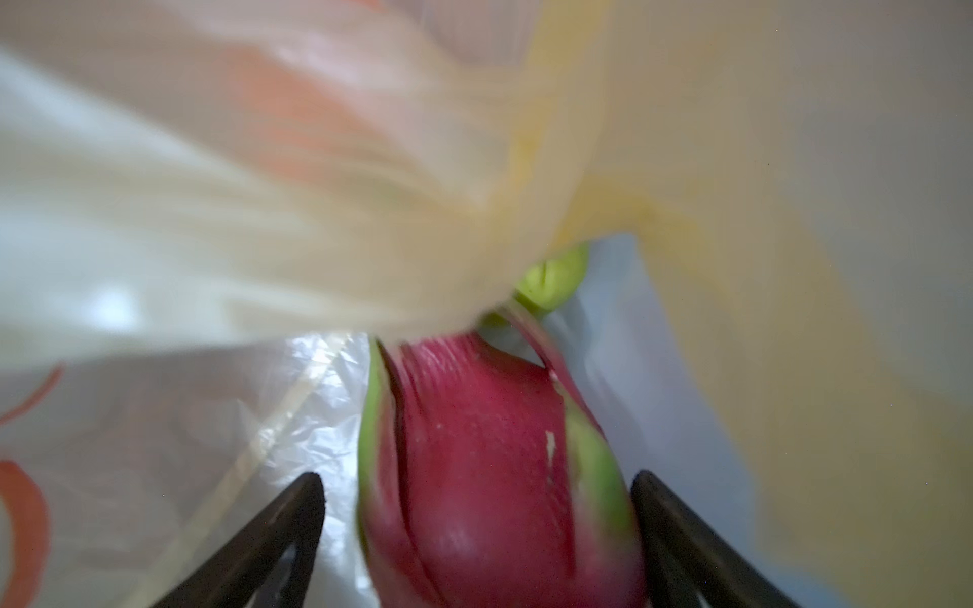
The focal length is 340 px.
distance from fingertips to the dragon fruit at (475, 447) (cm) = 1.6
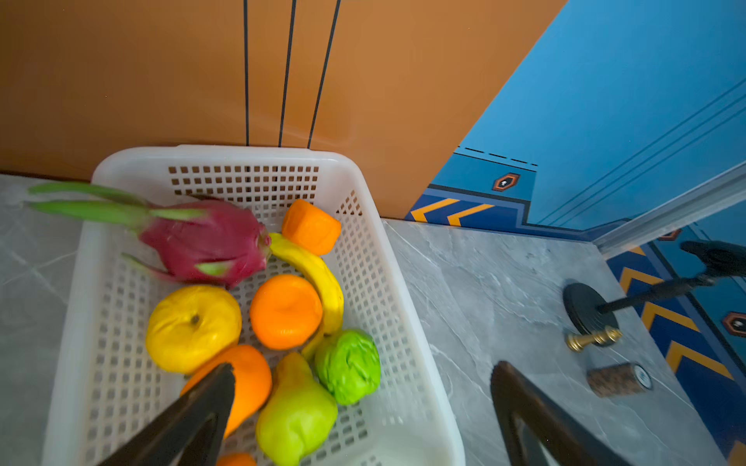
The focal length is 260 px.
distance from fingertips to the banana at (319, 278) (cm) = 23.5
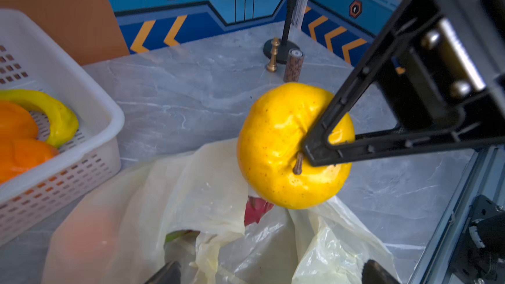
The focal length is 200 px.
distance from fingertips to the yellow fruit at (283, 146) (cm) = 6.0
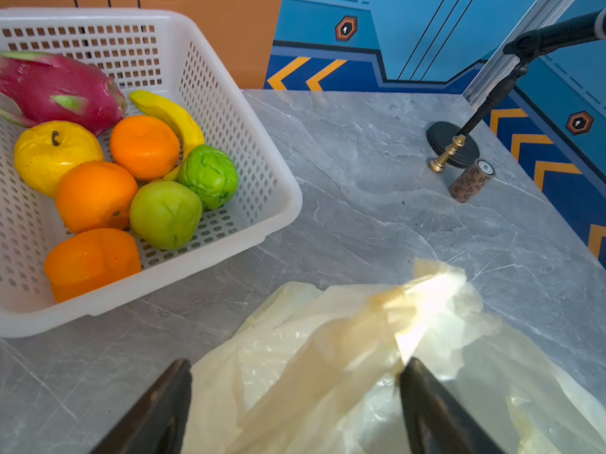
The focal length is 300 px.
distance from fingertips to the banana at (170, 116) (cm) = 39.9
